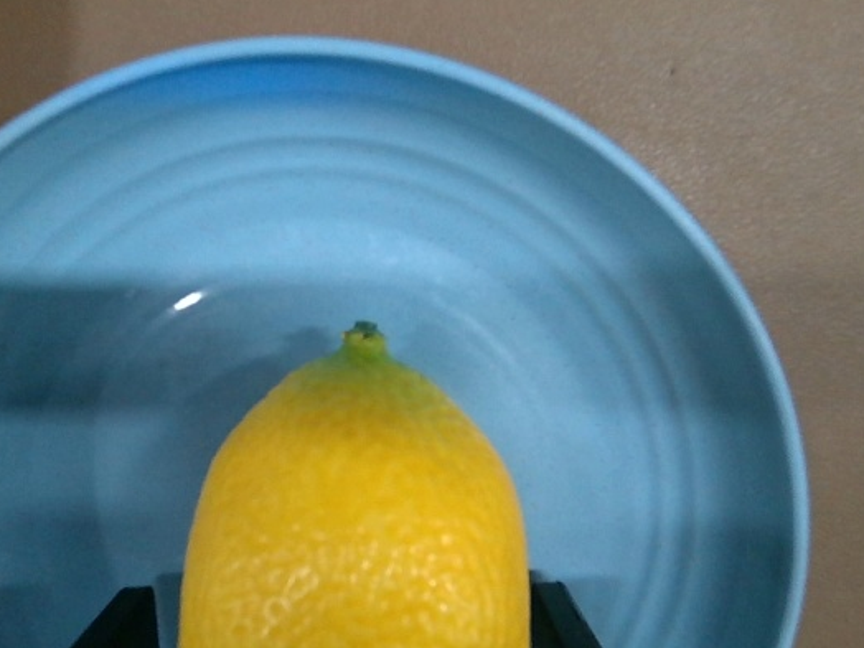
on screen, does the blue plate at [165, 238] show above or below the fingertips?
above
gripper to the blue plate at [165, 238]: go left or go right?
left
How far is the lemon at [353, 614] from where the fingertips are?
~0.080 meters
